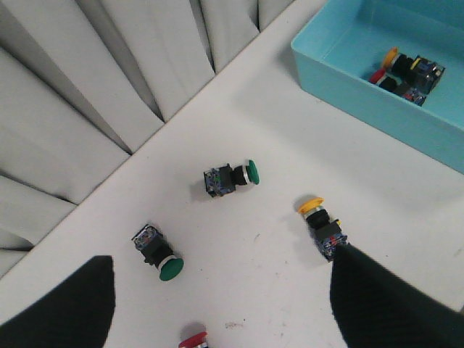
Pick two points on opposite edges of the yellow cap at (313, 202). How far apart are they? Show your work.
True size ≈ 3.6 cm
Endpoints: (298, 211), (322, 198)
Size in the image = √((322 - 298)² + (211 - 198)²) = 27 px
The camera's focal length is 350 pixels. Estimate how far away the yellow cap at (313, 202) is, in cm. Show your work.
Distance from the camera = focal length × true size / size in the image = 350 × 3.6 / 27 = 46.7 cm
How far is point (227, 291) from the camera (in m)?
0.48
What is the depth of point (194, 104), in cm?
61.0
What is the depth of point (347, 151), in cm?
52.2
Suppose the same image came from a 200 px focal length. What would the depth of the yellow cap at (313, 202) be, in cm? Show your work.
Distance from the camera = focal length × true size / size in the image = 200 × 3.6 / 27 = 26.7 cm
